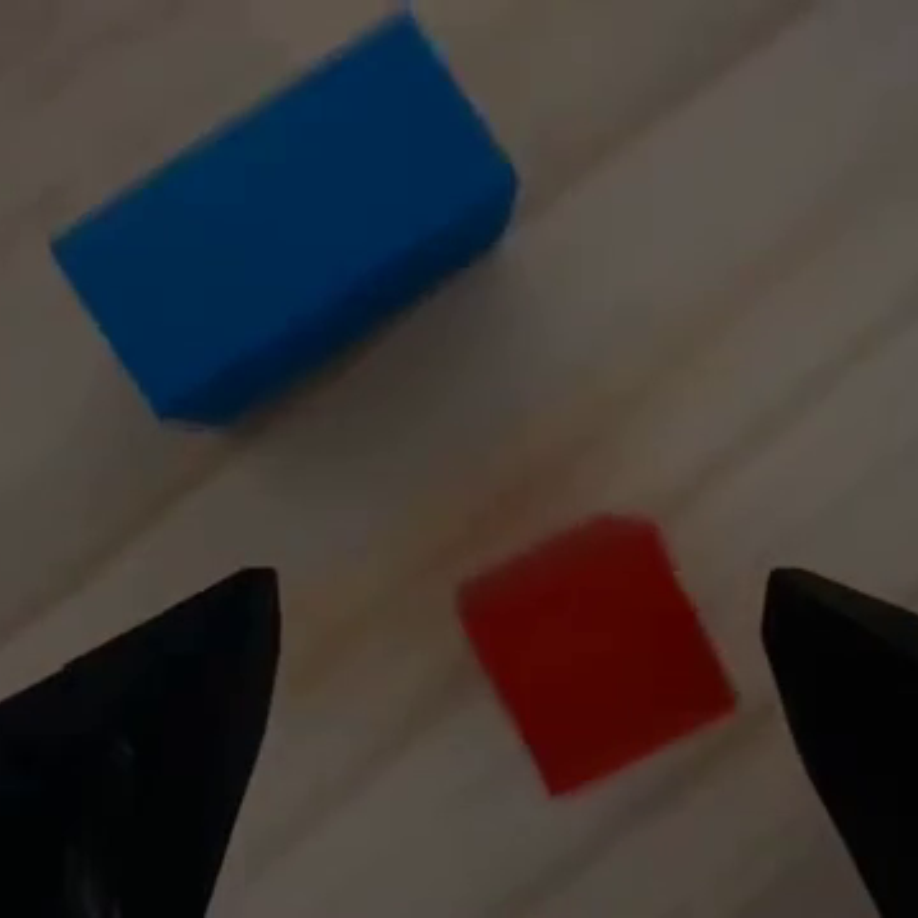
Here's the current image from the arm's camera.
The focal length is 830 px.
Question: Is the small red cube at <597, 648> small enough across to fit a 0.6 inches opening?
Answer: No

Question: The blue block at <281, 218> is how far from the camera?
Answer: About 4.5 inches

